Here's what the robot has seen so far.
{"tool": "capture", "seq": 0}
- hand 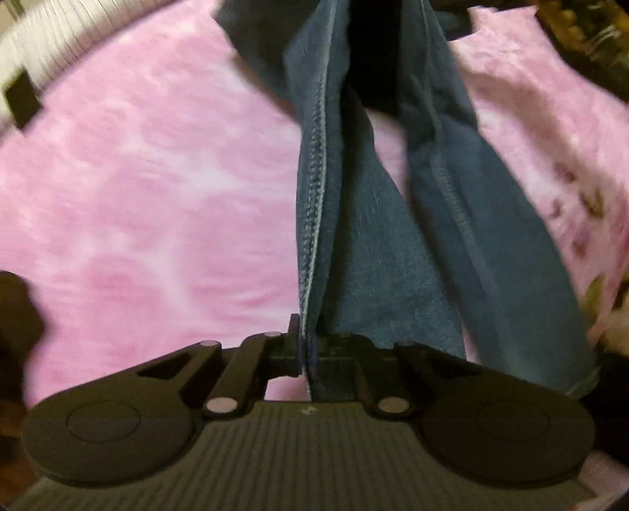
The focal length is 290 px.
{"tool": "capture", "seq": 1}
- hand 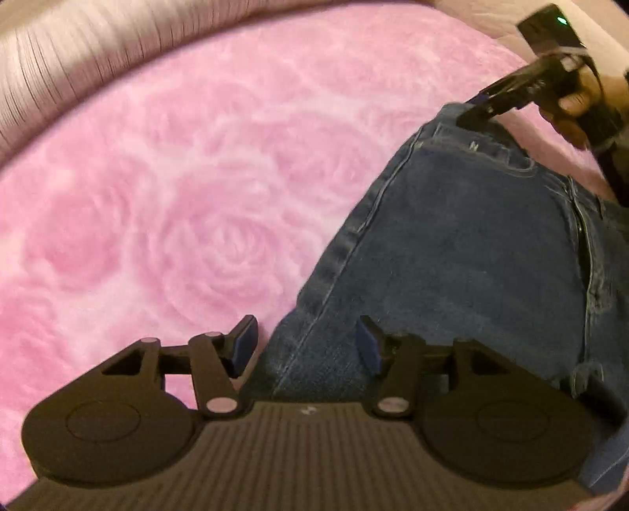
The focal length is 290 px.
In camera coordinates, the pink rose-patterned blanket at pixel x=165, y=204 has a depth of 17.3 cm.
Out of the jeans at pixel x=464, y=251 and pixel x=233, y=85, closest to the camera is the jeans at pixel x=464, y=251.
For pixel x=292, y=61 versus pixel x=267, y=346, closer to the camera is pixel x=267, y=346.
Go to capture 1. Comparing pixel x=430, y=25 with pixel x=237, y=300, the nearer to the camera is pixel x=237, y=300.
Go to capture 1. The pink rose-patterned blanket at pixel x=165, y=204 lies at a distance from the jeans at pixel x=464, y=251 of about 19.4 cm.
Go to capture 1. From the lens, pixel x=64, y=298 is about 13.9 cm away.
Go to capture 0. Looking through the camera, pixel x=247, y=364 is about 8.1 cm away.
